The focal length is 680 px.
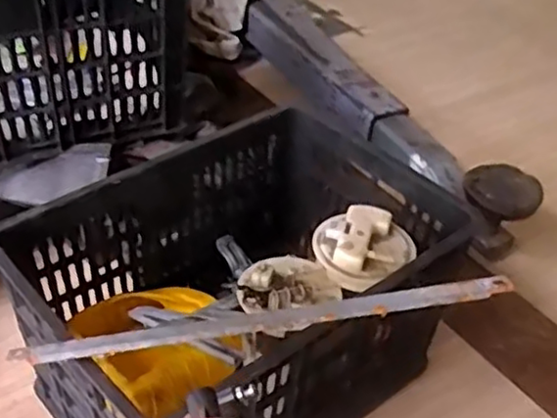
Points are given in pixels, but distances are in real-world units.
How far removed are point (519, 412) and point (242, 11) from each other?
1156mm

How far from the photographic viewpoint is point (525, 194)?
1.104m

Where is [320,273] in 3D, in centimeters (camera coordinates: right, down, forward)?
(4.8, 7.6, 78.9)

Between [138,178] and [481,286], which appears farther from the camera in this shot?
[138,178]

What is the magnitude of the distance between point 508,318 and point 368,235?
1.365 feet

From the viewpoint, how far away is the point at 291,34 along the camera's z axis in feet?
5.020

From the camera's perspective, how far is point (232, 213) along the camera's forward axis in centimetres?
104.6

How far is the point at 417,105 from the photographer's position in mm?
1598

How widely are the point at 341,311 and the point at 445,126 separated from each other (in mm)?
1001

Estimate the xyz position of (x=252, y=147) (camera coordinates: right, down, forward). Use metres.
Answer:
(-0.038, -0.084, 0.970)

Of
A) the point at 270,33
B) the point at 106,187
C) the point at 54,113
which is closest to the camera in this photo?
the point at 106,187

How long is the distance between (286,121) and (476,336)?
447mm

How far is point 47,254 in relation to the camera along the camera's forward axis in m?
0.808

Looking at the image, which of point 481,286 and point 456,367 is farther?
point 456,367

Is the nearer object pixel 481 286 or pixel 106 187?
pixel 481 286

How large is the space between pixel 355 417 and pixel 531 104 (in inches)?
37.43

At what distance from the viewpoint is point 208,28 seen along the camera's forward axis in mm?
1665

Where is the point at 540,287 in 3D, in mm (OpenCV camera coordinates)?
(440, 135, 1162)

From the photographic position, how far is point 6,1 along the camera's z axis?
786mm

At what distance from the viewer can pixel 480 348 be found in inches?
41.46

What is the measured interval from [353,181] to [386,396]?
0.996 ft

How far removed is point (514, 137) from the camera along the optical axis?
149.2 cm

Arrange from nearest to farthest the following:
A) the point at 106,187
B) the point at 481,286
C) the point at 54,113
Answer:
the point at 481,286, the point at 106,187, the point at 54,113
